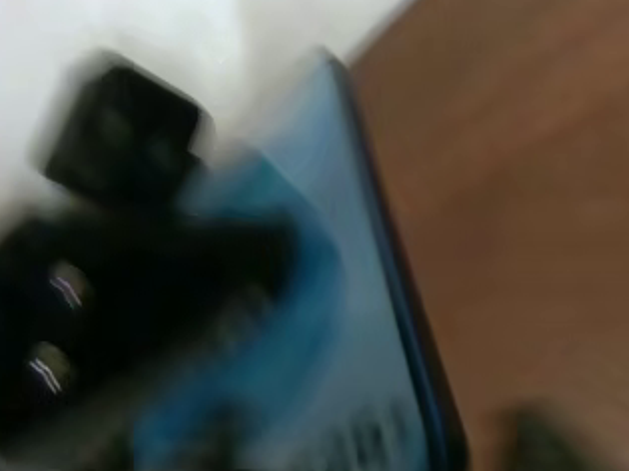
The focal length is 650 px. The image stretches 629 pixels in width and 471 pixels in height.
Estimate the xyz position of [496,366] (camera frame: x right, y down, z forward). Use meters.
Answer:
(0.114, 0.081, 0.402)

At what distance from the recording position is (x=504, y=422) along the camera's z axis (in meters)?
0.40

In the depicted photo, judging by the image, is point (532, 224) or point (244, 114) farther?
point (244, 114)

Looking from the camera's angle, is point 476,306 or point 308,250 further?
point 476,306

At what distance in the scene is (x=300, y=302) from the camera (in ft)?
0.44

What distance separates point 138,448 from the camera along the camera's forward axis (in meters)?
0.16

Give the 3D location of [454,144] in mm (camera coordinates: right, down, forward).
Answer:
(95, -62, 430)

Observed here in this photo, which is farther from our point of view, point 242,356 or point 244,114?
point 244,114

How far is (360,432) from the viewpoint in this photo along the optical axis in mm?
109

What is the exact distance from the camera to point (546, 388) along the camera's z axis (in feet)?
1.21

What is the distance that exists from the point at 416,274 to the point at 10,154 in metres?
0.37

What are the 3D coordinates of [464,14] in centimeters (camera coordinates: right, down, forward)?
(10.1, -14.9, 42.0)

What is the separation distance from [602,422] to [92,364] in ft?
0.93

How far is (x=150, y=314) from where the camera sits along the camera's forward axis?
6.10 inches

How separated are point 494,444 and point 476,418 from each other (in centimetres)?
2.0

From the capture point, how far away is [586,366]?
1.139 feet

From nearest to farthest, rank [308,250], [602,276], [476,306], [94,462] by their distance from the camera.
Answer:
[308,250]
[94,462]
[602,276]
[476,306]

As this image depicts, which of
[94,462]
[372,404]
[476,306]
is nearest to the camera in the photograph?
[372,404]

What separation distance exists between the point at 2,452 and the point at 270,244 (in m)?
0.08

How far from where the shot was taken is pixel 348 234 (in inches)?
5.21

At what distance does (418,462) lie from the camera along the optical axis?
0.10m

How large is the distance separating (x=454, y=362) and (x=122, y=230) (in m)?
0.31

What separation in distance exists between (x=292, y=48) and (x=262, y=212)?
383 mm
